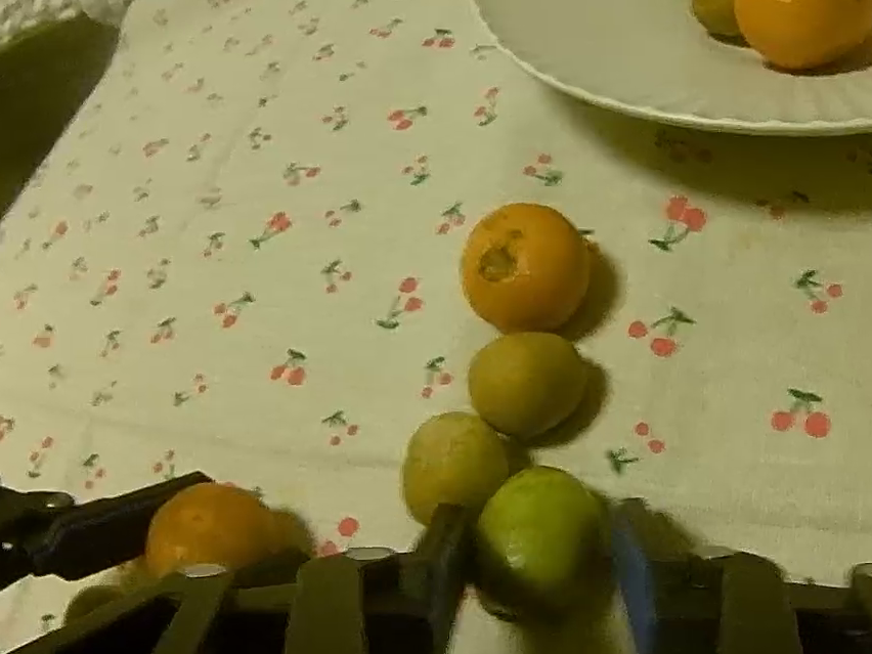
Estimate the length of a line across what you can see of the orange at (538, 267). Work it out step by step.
Real size: about 3.3 cm
Edge pixels: (462, 267), (590, 267)
Size in the image = 590 - 462 = 128 px
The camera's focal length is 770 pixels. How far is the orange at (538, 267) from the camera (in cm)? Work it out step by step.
Distance = focal length * real size / size in the image = 770 * 3.3 / 128 = 19.9 cm
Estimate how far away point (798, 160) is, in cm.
20.9
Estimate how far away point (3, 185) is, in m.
0.735
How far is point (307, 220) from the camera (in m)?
0.267
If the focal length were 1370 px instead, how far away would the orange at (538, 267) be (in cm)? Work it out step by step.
Distance = focal length * real size / size in the image = 1370 * 3.3 / 128 = 35.3 cm
